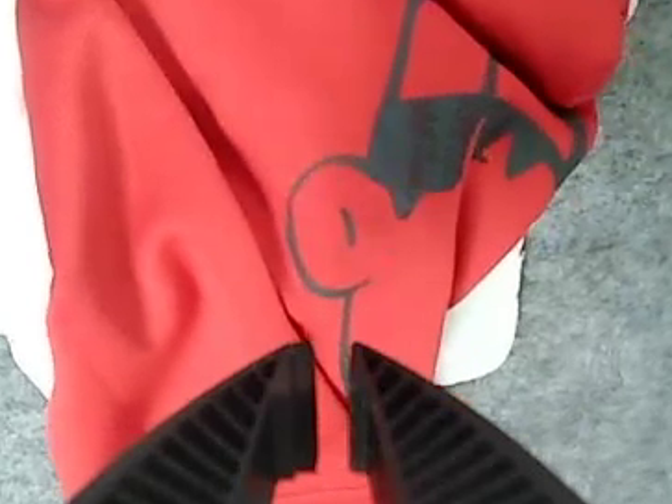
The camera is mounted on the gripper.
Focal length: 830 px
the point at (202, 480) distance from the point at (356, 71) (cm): 9.0
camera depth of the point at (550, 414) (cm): 24.5
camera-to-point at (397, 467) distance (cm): 10.3
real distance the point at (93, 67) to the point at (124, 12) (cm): 1.3
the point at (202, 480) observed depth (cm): 10.0
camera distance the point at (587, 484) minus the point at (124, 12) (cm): 8.3
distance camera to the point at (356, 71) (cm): 16.2
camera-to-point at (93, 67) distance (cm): 16.1
